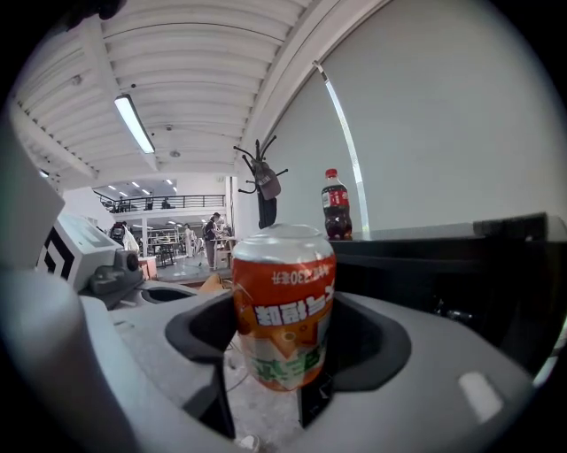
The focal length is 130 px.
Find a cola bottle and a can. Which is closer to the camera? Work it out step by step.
Cola bottle: pixel (335, 194), depth: about 28.1 cm
Can: pixel (284, 268), depth: about 5.6 cm
Comparison: 5.6 < 28.1
Answer: can
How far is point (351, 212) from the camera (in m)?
0.78
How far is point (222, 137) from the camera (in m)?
2.13
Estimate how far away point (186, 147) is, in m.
2.09
